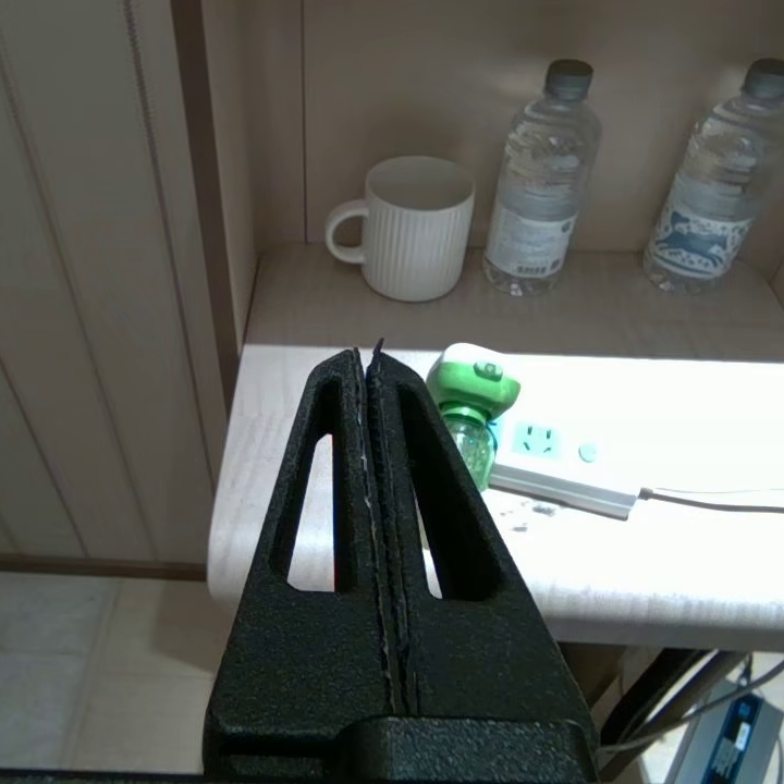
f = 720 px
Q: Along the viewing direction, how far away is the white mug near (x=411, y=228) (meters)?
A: Roughly 0.575 meters
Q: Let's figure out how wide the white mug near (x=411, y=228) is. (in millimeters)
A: Roughly 114 millimeters
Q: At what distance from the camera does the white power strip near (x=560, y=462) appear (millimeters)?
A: Roughly 477 millimeters
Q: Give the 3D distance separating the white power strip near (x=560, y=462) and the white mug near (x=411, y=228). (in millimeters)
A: Roughly 221 millimeters
